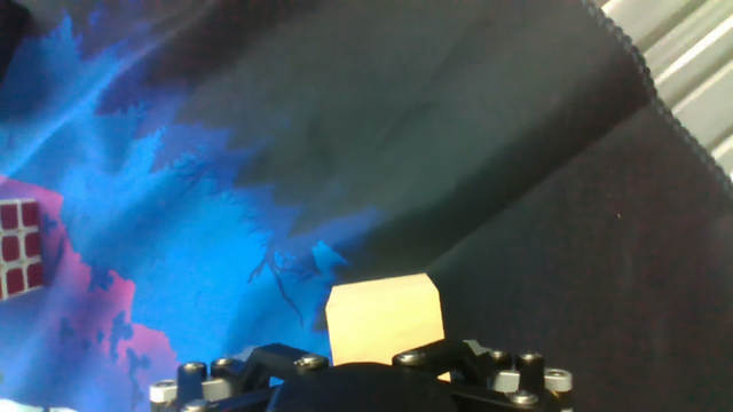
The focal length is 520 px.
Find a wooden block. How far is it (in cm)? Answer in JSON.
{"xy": [383, 313], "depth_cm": 27.6}
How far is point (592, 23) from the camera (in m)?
0.325
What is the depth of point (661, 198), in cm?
32.9
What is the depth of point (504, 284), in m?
0.331
